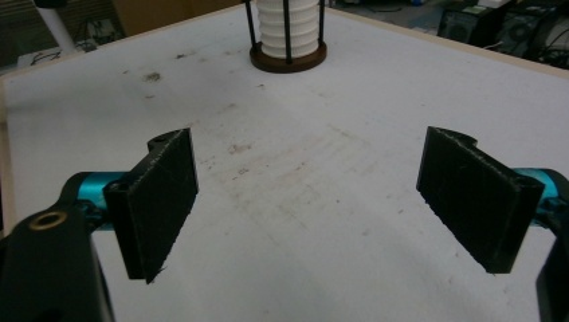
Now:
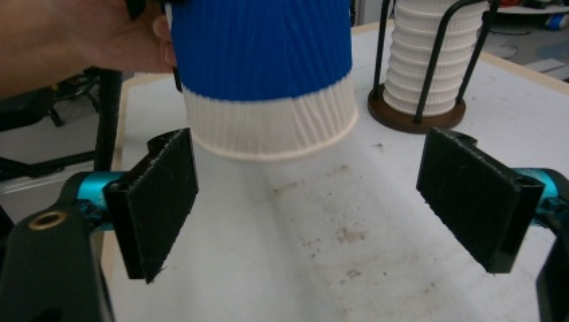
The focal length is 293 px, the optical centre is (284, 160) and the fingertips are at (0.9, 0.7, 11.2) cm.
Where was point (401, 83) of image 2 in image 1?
[270, 32]
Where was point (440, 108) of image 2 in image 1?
[306, 49]
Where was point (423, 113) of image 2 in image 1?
[292, 55]
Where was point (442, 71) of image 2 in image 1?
[297, 16]
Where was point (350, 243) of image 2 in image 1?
[240, 153]
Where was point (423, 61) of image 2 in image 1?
[281, 9]
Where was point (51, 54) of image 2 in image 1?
out of view
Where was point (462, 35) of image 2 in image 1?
out of view
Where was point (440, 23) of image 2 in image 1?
out of view
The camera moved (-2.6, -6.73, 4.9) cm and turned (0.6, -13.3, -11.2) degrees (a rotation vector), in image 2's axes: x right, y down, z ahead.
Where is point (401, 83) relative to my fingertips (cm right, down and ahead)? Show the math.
Same point in image 1: (270, 32)
Lens distortion: small
With the camera's turn undone = (270, 32) rotated by (-0.6, 13.3, 11.2) degrees = (364, 39)
Shift in y = 39 - 83 = -44 px
Pixels from centre = 39 - 160 = -121 px
Depth = (focal length * move down - pixels from centre * move ahead) / shift = (293 * (-6.73) - (-121) * 4.9) / (-44) = (-1971.89 - (-592.9)) / (-44) = -1378.99 / (-44) = 31.3 cm
Right of the camera ≈ 12.7 cm
Down from the camera ≈ -8.3 cm
From the fingertips = (right, down, depth) - fingertips = (12.7, -8.3, 31.3) - (0.9, 0.7, 11.2) = (11.8, -9.0, 20.1) cm
Would the fingertips close on that exact spot? no
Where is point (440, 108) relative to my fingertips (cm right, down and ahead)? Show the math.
Same point in image 1: (306, 49)
Lens distortion: small
With the camera's turn undone = (306, 49) rotated by (-0.6, 13.3, 11.2) degrees = (399, 60)
Shift in y = 60 - 108 = -48 px
Pixels from centre = 60 - 160 = -100 px
Depth = (focal length * move down - pixels from centre * move ahead) / shift = (293 * (-6.73) - (-100) * 4.9) / (-48) = (-1971.89 - (-490)) / (-48) = -1481.89 / (-48) = 30.9 cm
Right of the camera ≈ 16.7 cm
Down from the camera ≈ -5.6 cm
From the fingertips = (right, down, depth) - fingertips = (16.7, -5.6, 30.9) - (0.9, 0.7, 11.2) = (15.8, -6.3, 19.7) cm
Would the fingertips close on that exact spot? no
